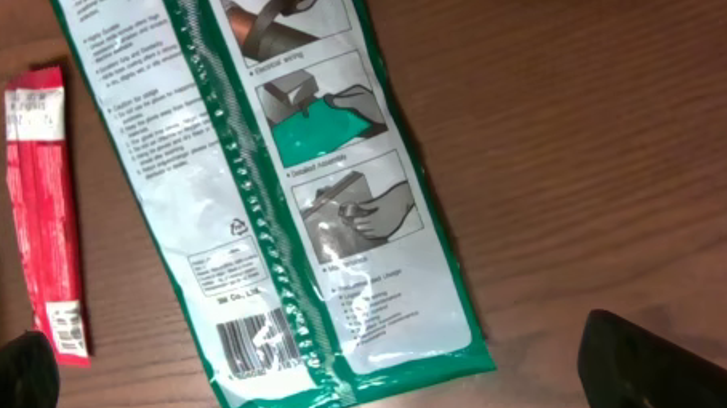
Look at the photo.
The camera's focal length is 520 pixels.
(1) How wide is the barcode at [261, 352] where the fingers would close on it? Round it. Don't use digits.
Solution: four centimetres
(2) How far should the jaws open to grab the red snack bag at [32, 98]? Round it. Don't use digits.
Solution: three centimetres
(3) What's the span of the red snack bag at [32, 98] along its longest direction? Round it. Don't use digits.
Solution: fifteen centimetres
